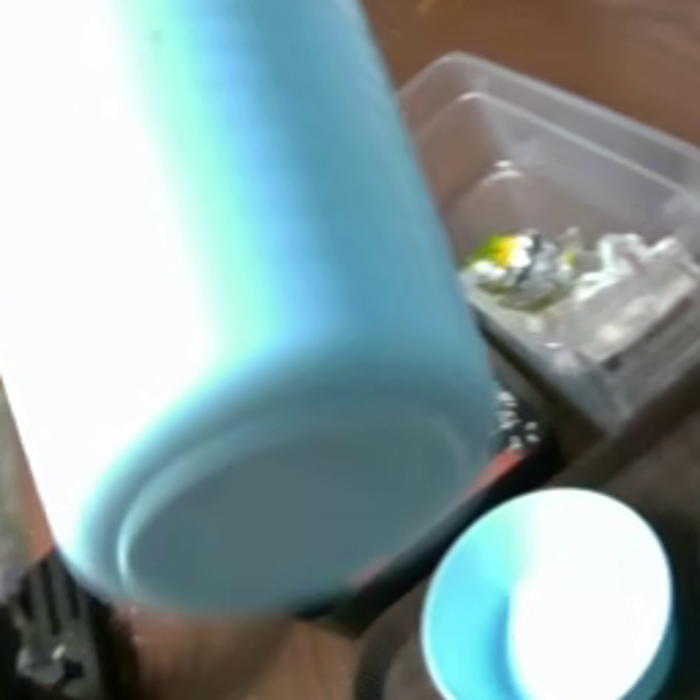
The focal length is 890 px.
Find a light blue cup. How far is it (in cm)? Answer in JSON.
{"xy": [548, 600], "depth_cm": 45.3}
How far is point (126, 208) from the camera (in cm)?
10.7
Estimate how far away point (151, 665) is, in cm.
59.1
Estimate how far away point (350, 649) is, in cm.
50.9
